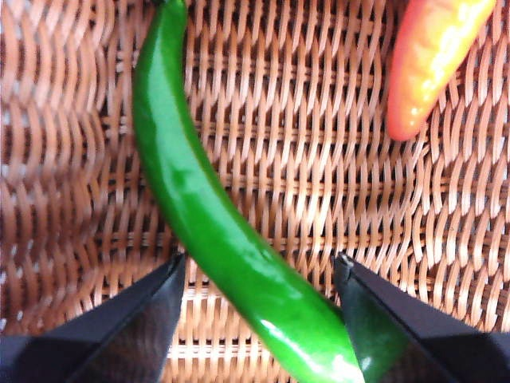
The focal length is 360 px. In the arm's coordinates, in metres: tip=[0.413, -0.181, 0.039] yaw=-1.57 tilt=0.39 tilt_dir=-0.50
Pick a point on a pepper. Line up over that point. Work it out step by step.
Pepper: at (214, 232)
Going straight down, the gripper lands at: (260, 265)
Offset right in the image: about -0.018 m
Offset up in the image: about 0.014 m
Image right, in the arm's axes = (cos(yaw), sin(yaw)) = (cos(-1.57), sin(-1.57)) = (0.001, -1.000)
Image up, in the arm's axes = (-sin(yaw), cos(yaw)) = (1.000, 0.001)
Move = offset right * image right + offset up * image up = -0.018 * (0.001, -1.000) + 0.014 * (1.000, 0.001) = (0.014, 0.018) m
New position = tip + move = (0.413, -0.181) + (0.014, 0.018) = (0.427, -0.163) m
Length of the move = sqrt(0.014^2 + 0.018^2) = 0.023 m
Lined up before the move (within 0.02 m)? 0.023 >= 0.02, so no
